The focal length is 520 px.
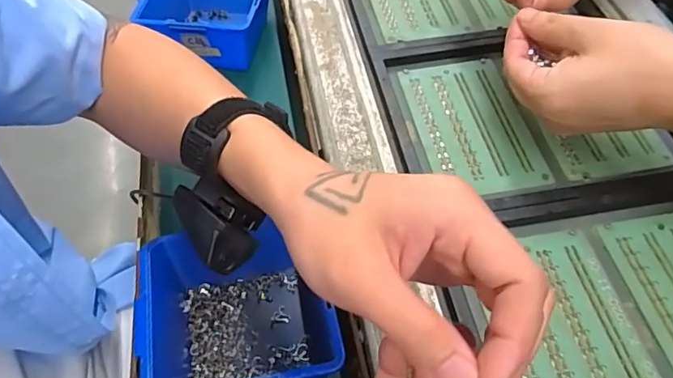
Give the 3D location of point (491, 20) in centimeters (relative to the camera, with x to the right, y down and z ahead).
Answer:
(14.8, -16.1, 50.4)

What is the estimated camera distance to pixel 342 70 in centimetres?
45.0

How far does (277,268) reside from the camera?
1.338 ft

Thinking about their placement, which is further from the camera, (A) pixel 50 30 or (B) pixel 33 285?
(A) pixel 50 30

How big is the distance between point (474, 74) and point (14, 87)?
0.35 metres

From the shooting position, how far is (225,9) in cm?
60.3

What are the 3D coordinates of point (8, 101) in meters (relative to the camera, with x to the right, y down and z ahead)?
(-0.190, -0.051, 0.301)

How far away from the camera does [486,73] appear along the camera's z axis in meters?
0.46

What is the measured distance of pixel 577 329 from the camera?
317mm

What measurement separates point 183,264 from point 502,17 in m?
0.37

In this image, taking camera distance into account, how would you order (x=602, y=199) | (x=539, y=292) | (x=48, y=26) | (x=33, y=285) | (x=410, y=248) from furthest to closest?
(x=602, y=199), (x=48, y=26), (x=33, y=285), (x=410, y=248), (x=539, y=292)

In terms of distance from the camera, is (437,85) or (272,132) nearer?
(272,132)

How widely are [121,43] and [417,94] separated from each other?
0.24 m

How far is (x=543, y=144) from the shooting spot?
407 millimetres

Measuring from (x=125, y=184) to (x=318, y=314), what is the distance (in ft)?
3.68

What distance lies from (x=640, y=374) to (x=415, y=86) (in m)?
0.27

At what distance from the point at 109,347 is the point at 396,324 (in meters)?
0.33

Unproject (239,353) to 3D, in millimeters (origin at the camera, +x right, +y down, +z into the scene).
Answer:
(-69, 117, 369)

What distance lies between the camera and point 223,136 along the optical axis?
0.29m

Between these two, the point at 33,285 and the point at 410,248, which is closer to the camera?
the point at 410,248

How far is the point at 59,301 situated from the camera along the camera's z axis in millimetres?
270

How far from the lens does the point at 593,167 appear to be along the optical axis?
0.39 meters

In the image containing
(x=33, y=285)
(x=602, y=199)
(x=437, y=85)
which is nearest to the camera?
(x=33, y=285)
